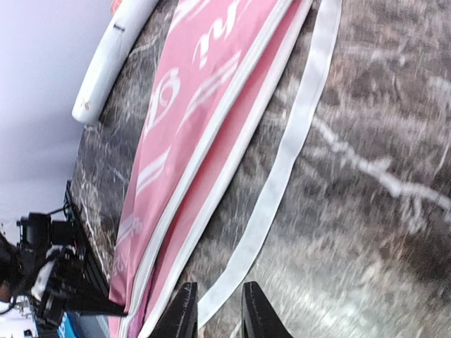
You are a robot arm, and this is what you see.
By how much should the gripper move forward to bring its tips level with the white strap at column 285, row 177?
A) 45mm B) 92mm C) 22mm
B)
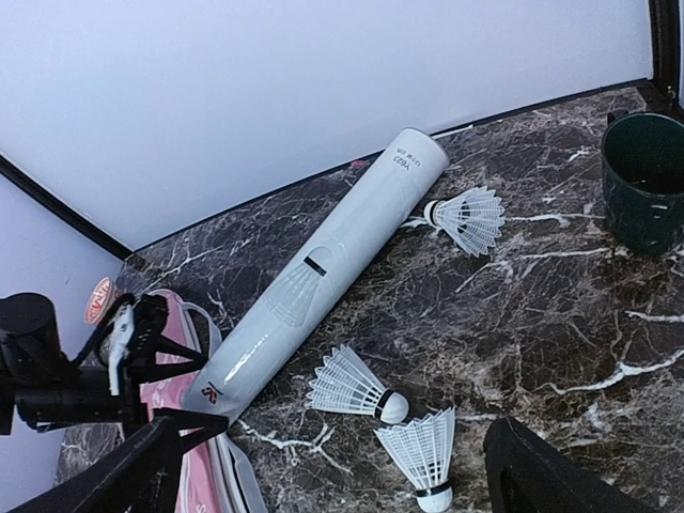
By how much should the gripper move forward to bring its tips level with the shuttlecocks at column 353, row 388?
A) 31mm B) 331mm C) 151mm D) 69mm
C)
